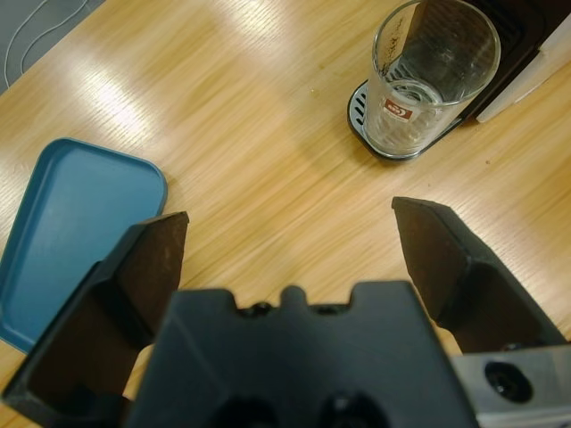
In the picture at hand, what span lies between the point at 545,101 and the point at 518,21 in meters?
0.15

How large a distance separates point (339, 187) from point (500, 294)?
0.673ft

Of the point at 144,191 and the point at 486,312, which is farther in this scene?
the point at 144,191

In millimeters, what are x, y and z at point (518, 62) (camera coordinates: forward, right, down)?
(160, 142, -105)

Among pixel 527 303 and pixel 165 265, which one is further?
pixel 165 265

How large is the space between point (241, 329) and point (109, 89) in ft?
1.25

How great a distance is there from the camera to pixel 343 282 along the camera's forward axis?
253 mm

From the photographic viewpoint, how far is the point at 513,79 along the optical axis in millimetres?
183

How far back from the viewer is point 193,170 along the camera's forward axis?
0.29 metres

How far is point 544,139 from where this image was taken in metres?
0.24

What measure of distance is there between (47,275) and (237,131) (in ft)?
0.89

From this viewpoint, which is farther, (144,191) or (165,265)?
(144,191)

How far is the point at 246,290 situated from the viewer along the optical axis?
26.6 cm

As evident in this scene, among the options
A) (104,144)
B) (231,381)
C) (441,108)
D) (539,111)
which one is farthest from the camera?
(104,144)

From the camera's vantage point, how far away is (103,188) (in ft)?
0.98

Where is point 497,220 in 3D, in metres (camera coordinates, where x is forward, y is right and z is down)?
(0.240, 0.187, -0.010)

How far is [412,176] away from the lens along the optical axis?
10.01 inches

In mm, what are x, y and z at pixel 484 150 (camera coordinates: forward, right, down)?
(247, 181, -76)

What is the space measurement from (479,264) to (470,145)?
9.17 inches

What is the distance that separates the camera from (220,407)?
0.130 feet

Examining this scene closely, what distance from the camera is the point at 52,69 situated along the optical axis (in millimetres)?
325

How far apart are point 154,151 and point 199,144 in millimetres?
53

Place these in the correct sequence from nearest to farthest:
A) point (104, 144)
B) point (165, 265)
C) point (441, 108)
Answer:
point (165, 265), point (441, 108), point (104, 144)
